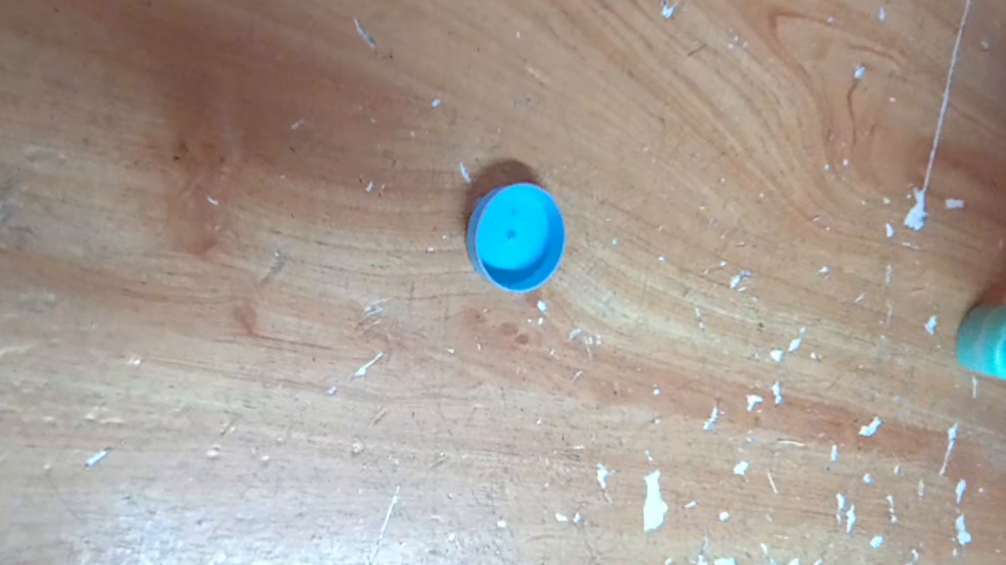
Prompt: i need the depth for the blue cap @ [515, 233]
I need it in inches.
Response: 7.1in

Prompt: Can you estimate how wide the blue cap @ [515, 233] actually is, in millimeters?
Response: 27mm

